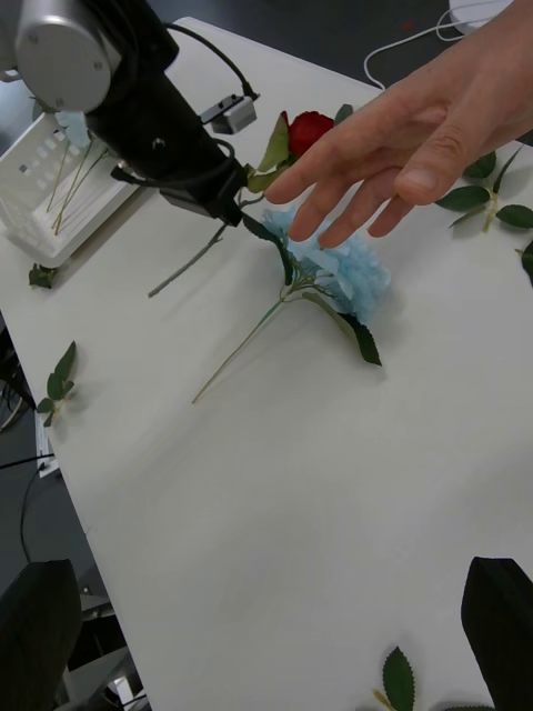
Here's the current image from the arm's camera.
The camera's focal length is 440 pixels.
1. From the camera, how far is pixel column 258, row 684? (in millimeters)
Its depth is about 409 mm.
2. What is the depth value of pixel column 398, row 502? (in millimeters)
Pixel column 398, row 502 sits about 419 mm away.
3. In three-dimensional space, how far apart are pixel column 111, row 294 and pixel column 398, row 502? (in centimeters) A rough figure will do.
55 cm
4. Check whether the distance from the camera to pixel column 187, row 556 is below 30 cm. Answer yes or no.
no
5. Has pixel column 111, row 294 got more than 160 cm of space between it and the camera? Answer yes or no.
no
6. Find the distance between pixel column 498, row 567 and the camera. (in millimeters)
88 mm.
